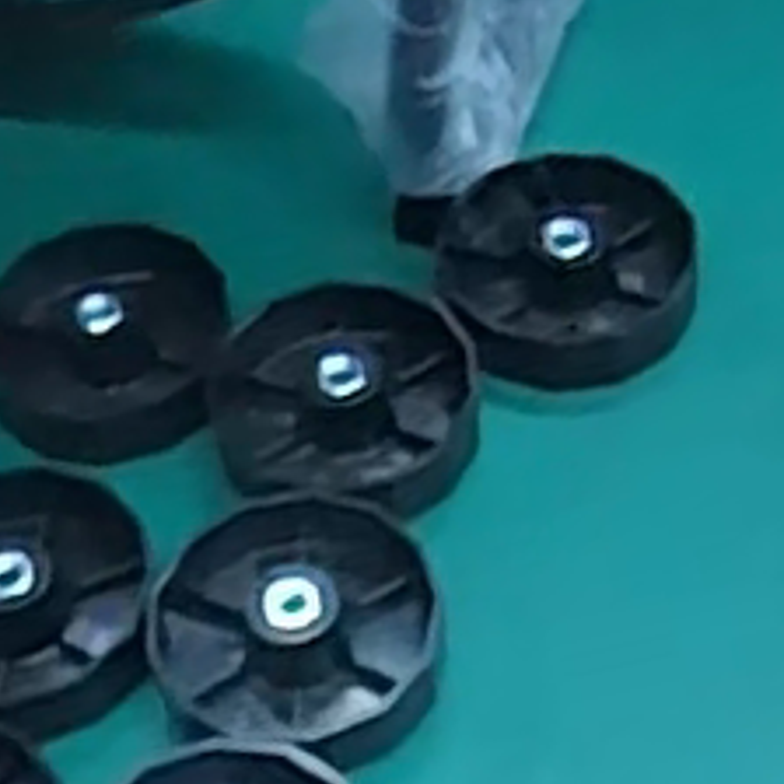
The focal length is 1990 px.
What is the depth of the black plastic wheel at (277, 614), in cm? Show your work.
Edges: (146, 631), (444, 631)
Physical size ~ 7.0 cm
Size in pixels = 444 - 146 = 298 px
Depth = focal length * physical size / size in pixels = 1990 * 7.0 / 298 = 46.7 cm
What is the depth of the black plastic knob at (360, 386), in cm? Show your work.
Edges: (209, 399), (479, 399)
Physical size ~ 6.9 cm
Size in pixels = 479 - 209 = 270 px
Depth = focal length * physical size / size in pixels = 1990 * 6.9 / 270 = 50.9 cm
